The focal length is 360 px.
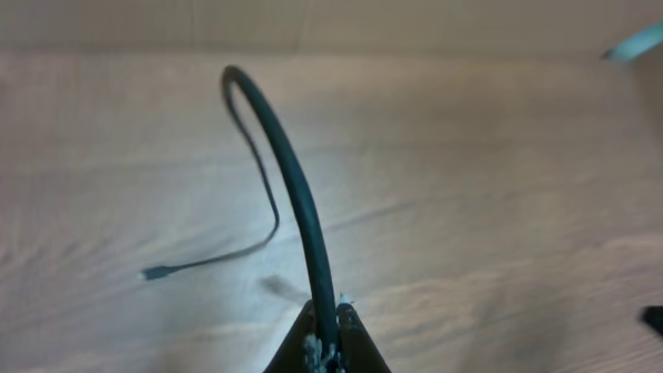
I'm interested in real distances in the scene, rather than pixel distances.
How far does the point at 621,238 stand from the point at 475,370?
1.292 ft

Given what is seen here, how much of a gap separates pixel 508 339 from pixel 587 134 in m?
0.440

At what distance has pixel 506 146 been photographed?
63.1 cm

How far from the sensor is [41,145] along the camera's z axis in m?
0.428

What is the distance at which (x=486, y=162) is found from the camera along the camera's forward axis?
60.9cm

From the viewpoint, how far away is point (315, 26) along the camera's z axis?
51.7 cm

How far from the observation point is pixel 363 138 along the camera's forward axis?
55.4 cm

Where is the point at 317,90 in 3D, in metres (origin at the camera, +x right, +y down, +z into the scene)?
(-0.022, -0.146, 0.554)

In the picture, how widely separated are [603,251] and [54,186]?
33.06 inches

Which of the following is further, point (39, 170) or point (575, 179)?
point (575, 179)

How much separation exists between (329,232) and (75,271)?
301 millimetres

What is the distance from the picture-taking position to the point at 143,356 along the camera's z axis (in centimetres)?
39.8

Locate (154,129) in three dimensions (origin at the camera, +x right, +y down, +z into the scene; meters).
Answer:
(-0.229, -0.074, 0.469)

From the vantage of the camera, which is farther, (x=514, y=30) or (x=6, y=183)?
(x=514, y=30)

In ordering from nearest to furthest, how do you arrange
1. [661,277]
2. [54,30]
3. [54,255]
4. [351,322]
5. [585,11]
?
[351,322]
[54,255]
[54,30]
[585,11]
[661,277]

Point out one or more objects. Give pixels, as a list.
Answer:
- held cable [300, 202]

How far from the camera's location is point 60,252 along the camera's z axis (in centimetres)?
40.3

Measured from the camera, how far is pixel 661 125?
0.745 m
